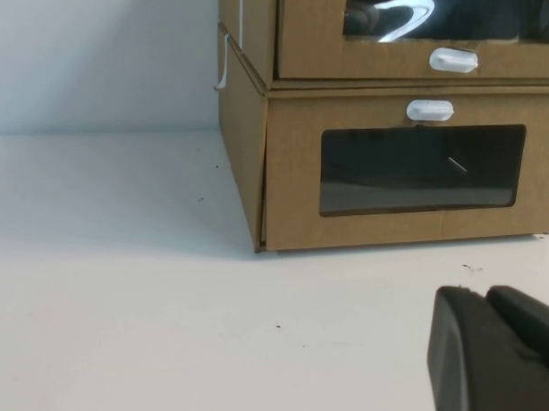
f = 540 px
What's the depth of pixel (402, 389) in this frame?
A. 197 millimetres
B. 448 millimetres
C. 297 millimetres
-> C
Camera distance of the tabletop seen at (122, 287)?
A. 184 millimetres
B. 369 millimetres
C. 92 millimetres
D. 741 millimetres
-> B
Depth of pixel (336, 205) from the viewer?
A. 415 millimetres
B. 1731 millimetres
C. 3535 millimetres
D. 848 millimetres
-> A
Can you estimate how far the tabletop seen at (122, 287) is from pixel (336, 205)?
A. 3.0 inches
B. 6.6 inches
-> B
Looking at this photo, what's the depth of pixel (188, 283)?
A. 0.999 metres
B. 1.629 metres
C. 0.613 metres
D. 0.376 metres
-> D
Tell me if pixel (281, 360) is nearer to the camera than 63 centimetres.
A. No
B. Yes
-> B
